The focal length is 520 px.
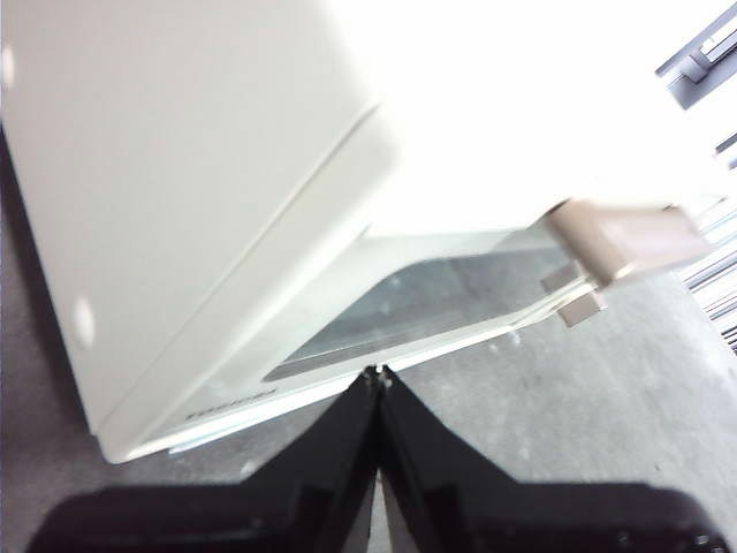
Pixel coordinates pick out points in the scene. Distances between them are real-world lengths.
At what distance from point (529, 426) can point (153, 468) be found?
0.943ft

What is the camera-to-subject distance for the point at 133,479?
22.6cm

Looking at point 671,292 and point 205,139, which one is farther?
point 671,292

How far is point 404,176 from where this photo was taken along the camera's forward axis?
9.9 centimetres

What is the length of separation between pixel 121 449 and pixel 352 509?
0.417 feet

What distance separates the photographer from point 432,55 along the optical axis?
0.112 metres

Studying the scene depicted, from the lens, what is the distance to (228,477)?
0.251 m

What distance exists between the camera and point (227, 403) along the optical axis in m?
0.188

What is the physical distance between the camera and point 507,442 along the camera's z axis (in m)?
0.389

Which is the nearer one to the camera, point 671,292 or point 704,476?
point 704,476

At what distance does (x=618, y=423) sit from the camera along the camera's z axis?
507 millimetres

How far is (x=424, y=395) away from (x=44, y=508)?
22.9 cm

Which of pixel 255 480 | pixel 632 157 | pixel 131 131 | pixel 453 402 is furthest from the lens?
pixel 453 402

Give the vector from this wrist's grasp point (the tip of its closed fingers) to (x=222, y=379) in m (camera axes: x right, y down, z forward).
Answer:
(-0.047, 0.001, 0.032)

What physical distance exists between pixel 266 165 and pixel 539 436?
37.3 cm

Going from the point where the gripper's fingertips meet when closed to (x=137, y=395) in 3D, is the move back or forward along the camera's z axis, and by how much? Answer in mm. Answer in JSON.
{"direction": "forward", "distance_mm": 45}

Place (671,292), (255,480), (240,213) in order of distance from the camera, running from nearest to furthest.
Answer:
1. (255,480)
2. (240,213)
3. (671,292)

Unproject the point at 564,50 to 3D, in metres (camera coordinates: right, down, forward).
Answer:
(0.068, -0.082, 0.190)

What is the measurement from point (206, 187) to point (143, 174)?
0.105 ft

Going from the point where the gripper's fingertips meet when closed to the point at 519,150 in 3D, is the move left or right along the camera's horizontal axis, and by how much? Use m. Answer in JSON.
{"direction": "right", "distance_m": 0.032}

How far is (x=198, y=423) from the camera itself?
7.68 inches

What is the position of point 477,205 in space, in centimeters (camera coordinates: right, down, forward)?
(2.5, -1.8, 13.0)

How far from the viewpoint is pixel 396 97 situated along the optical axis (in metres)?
0.095

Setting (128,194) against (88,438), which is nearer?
(128,194)

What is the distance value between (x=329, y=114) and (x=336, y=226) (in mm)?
21

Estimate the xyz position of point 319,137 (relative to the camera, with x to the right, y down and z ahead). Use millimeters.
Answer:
(-11, -27, 102)

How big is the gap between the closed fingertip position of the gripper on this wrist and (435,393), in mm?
258
